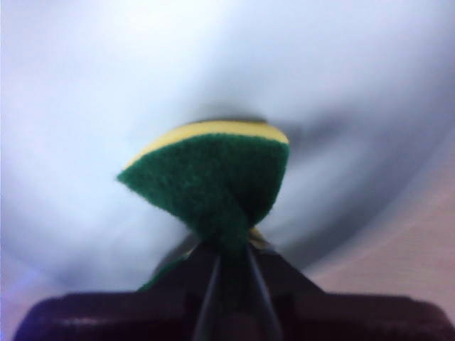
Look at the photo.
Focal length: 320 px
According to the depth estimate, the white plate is 14.4 cm from the camera.
